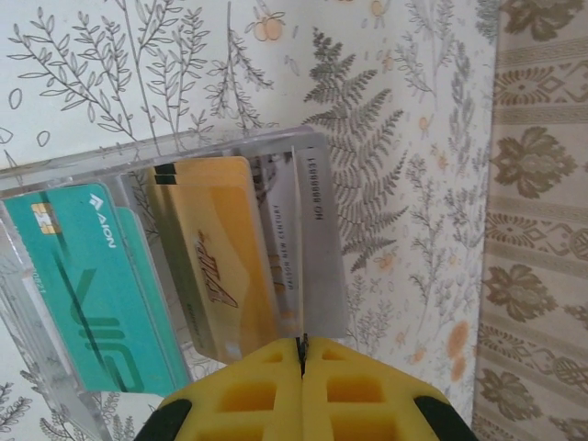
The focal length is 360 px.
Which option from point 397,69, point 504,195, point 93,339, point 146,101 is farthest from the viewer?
point 504,195

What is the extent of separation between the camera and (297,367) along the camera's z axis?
75 millimetres

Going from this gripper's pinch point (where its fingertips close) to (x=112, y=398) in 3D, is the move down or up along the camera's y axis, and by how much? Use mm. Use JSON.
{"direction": "down", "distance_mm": 51}

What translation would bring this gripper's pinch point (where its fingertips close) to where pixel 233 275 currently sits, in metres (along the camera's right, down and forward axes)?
(-0.025, -0.015, 0.043)

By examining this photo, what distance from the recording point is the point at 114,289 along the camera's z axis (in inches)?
4.90

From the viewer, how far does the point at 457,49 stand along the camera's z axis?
0.909 ft

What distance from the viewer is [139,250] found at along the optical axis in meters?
0.116

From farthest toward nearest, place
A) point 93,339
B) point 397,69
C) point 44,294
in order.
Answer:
point 397,69 → point 93,339 → point 44,294

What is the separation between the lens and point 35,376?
15.1 cm

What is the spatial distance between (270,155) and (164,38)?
3.01 inches

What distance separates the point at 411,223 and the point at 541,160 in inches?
6.20

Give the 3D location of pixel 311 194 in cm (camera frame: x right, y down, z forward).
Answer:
(0.6, -1.0, 13.8)

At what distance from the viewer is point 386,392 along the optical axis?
6.5cm

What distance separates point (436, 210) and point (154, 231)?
0.232m

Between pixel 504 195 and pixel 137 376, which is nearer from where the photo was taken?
pixel 137 376

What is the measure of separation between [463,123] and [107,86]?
270 mm

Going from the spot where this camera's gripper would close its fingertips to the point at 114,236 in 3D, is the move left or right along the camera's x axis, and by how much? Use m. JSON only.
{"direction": "left", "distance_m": 0.060}

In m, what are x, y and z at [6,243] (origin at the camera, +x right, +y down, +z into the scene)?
(-0.111, 0.009, 0.136)

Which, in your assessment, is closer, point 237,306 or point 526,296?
point 237,306

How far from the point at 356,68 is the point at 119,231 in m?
0.173

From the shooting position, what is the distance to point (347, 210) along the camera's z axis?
0.791 ft

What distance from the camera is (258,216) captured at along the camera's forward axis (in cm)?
12.3

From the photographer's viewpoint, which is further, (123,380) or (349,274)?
(349,274)

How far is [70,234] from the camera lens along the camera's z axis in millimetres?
119

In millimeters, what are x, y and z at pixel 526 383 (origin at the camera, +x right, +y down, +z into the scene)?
(262, 186, 404)

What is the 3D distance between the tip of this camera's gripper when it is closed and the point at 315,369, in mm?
20

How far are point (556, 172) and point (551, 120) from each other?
0.153 feet
